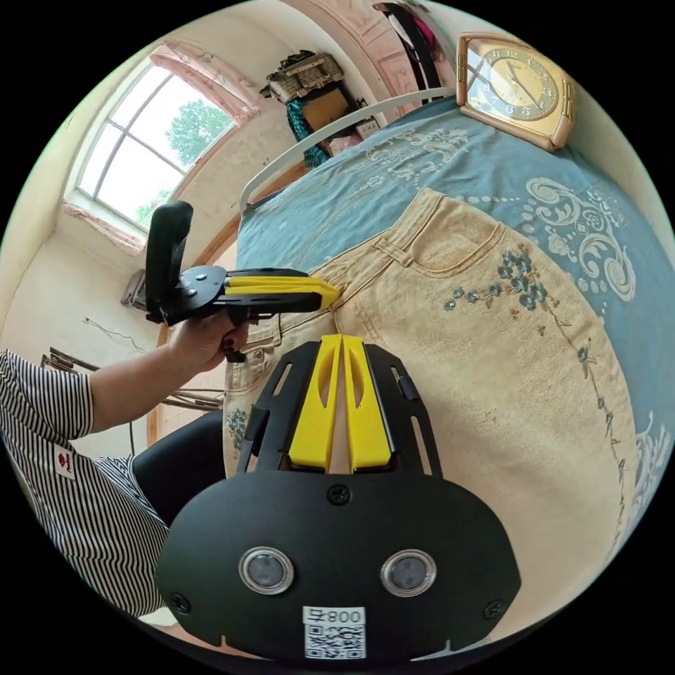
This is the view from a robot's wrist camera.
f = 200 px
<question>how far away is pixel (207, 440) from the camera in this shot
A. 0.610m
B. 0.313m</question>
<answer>B.</answer>
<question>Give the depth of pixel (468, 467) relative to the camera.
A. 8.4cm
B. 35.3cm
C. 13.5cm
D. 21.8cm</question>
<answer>C.</answer>
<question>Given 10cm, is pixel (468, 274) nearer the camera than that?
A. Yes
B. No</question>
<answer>B.</answer>
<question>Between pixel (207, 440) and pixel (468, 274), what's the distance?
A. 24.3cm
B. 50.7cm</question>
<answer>B.</answer>
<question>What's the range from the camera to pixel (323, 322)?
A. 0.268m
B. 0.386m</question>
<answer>A.</answer>
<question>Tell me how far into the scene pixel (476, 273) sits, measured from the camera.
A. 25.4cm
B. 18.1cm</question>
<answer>B.</answer>
